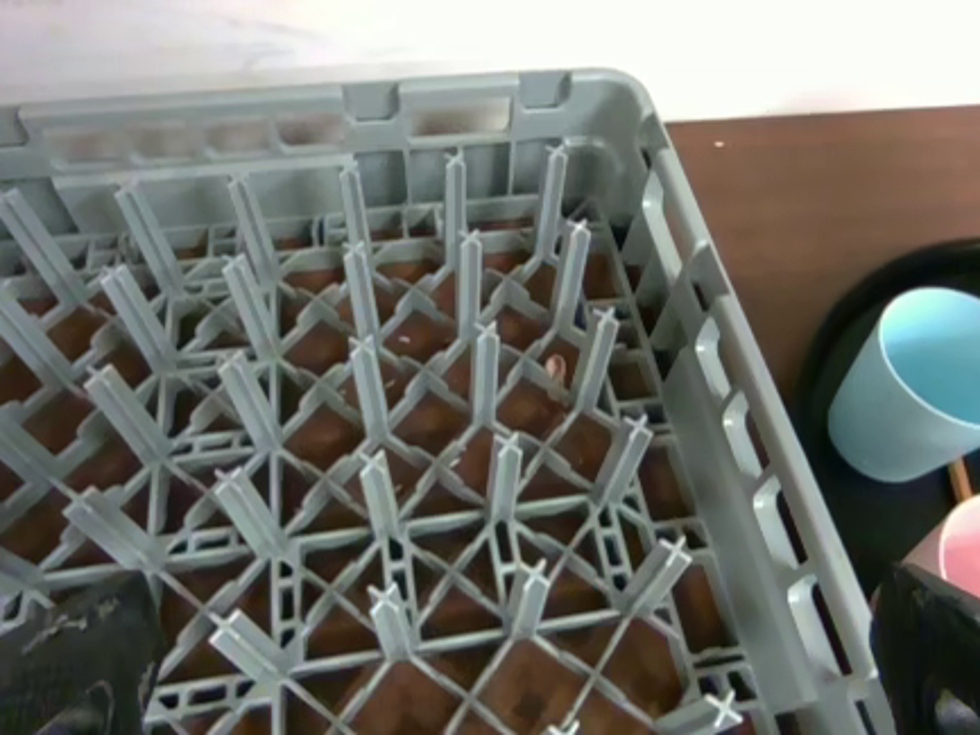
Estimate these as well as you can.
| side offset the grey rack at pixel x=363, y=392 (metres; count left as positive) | 0.076 |
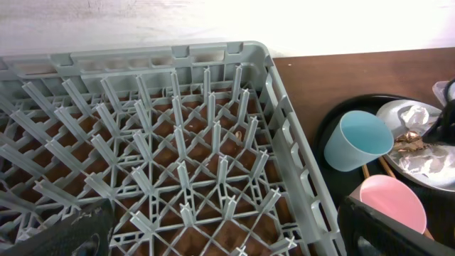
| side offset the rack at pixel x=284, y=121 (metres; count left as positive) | -0.085 |
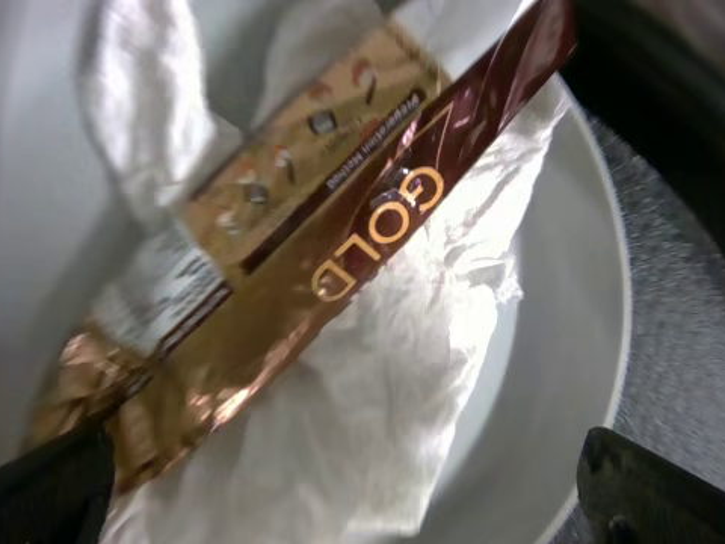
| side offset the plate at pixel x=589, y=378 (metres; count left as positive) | -0.064 |
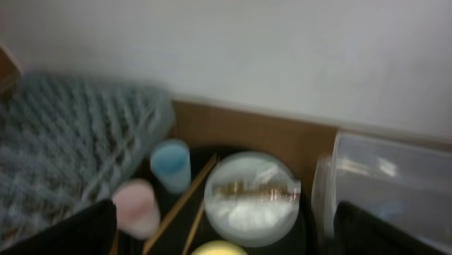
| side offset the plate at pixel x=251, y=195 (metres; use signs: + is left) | -0.052 |
